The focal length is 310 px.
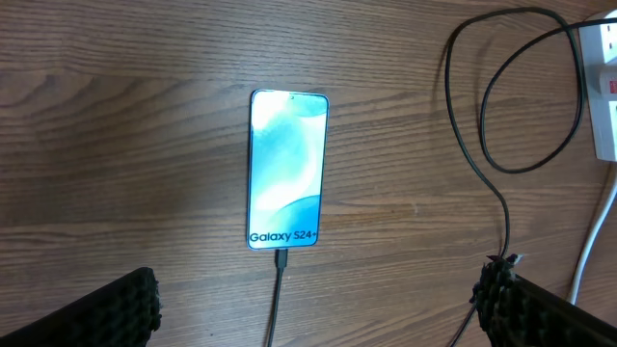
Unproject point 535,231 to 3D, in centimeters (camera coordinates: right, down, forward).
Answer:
(33.4, 8.5, 45.9)

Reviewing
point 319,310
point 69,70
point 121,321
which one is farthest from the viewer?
point 319,310

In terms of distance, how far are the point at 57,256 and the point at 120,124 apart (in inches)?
5.06

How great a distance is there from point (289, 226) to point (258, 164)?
0.242 feet

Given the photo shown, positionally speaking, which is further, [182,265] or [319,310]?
[319,310]

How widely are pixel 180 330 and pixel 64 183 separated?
0.589 ft

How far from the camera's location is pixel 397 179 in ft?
1.19

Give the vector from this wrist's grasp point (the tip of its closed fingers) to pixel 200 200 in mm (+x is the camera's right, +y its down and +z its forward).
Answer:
(-103, -9, 203)

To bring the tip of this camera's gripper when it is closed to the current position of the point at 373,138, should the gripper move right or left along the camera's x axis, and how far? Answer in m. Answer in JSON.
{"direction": "right", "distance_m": 0.071}

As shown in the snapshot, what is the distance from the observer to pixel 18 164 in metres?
0.25

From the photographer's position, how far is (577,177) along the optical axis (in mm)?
462

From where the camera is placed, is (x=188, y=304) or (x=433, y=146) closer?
(x=188, y=304)

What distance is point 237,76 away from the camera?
0.29m

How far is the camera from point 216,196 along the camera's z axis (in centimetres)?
30.2

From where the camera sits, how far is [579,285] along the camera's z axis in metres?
0.52

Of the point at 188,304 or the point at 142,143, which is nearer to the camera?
the point at 142,143

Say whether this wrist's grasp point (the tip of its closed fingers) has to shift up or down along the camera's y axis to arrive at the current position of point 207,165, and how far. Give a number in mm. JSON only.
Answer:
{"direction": "up", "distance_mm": 42}

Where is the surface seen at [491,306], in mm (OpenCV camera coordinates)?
(47, 34, 80)

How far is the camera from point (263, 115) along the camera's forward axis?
0.29m

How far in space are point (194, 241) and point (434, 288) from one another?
0.32 m

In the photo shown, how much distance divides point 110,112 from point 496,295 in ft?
0.96

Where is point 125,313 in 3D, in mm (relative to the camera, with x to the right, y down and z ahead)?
(-48, 37, 82)

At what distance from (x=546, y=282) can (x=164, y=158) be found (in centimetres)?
57.8

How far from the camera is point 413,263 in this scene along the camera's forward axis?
15.66 inches

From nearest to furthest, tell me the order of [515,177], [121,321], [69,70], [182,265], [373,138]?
[121,321], [69,70], [182,265], [373,138], [515,177]

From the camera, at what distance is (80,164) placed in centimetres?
26.1

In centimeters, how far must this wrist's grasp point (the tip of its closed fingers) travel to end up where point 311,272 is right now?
27.0
